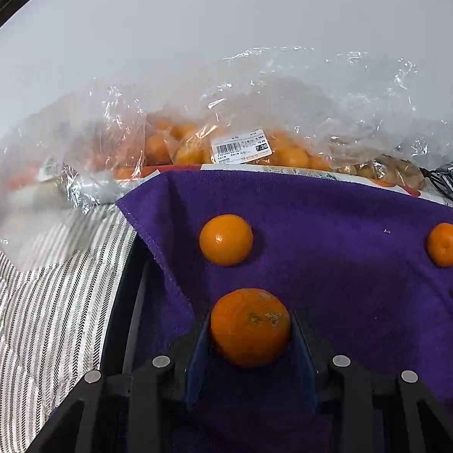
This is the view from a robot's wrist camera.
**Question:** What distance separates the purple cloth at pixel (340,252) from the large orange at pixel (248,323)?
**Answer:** 10.8 centimeters.

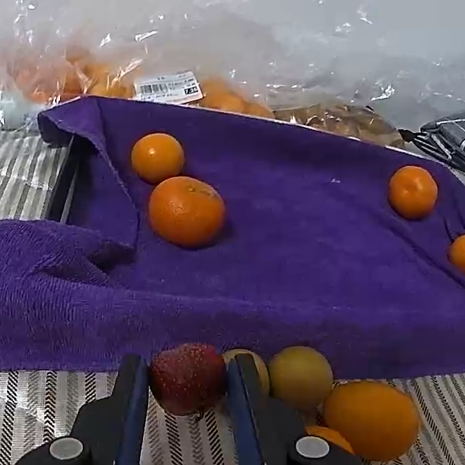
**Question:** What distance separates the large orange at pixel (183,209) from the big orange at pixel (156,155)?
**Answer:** 6.4 centimeters.

